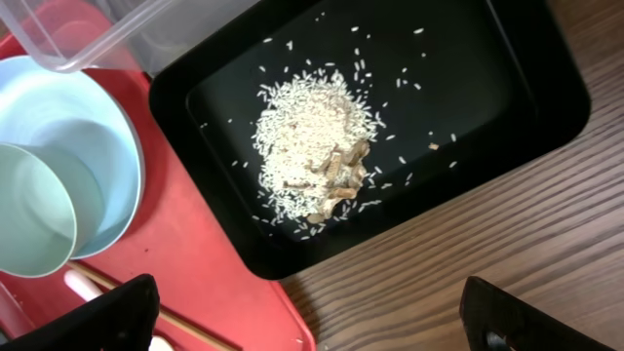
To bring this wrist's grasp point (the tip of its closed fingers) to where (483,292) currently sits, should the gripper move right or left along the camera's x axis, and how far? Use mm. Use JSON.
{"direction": "right", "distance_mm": 46}

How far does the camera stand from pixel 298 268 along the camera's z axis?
0.255 metres

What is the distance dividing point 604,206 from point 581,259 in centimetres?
4.8

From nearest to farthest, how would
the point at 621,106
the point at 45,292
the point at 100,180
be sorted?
the point at 621,106 → the point at 100,180 → the point at 45,292

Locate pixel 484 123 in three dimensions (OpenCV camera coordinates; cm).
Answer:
(13.7, -4.0, 24.7)

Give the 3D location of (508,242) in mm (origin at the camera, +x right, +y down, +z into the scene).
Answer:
(168, 57, 265)

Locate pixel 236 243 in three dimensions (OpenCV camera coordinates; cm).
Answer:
(-5.9, 5.6, 25.7)

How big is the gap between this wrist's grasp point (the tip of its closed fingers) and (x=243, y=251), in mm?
176

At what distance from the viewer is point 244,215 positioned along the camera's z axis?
0.282 metres

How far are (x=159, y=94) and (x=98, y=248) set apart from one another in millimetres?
164

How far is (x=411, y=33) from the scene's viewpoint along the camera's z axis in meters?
0.240

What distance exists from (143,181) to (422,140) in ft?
0.805

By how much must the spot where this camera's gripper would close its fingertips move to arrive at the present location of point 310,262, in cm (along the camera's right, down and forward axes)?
(0.1, 3.6, 16.0)

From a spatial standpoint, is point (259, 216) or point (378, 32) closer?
point (378, 32)

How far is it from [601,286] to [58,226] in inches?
19.70

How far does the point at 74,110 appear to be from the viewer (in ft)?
0.938

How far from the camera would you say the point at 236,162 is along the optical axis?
28.1 centimetres

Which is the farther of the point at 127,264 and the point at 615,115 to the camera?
the point at 127,264

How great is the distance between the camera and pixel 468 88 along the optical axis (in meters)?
0.243

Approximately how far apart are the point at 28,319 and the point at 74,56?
0.330 metres

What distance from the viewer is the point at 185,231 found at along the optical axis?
30.2 cm

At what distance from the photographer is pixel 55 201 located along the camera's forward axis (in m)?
0.309

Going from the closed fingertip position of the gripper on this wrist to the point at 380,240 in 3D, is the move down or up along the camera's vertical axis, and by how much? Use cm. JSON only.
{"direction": "down", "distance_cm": 2.3}

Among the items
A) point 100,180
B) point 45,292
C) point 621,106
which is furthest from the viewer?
point 45,292

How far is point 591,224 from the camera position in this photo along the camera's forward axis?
253mm

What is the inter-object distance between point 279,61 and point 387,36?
87 mm

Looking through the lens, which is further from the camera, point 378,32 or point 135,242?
point 135,242
